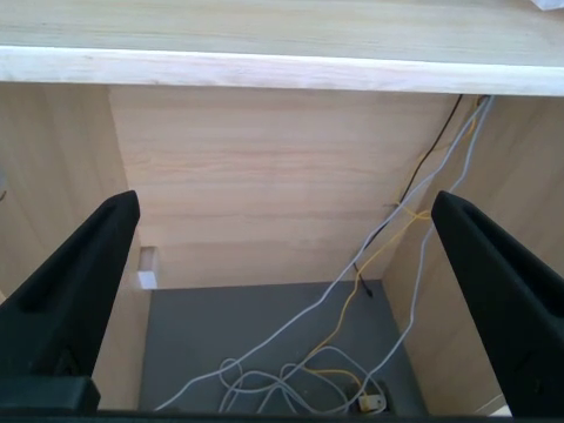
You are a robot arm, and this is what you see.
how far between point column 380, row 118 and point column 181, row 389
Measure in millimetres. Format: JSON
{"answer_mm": 806}
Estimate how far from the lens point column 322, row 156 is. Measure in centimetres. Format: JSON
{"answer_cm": 89.5}
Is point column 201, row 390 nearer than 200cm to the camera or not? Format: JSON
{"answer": true}
